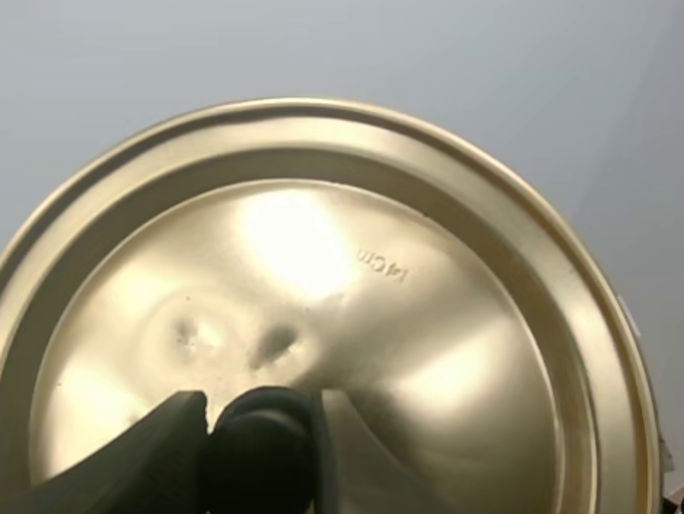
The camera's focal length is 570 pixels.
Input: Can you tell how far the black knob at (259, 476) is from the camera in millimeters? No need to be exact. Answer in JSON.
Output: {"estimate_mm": 113}
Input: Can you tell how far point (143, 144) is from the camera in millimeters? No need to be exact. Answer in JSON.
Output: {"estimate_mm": 146}
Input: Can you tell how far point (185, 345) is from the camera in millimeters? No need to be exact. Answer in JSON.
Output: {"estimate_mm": 148}
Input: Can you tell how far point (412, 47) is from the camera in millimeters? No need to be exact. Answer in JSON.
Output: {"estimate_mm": 482}
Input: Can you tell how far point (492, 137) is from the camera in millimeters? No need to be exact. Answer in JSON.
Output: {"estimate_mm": 516}
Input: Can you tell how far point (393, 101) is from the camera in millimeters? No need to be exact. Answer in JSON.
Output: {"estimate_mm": 485}
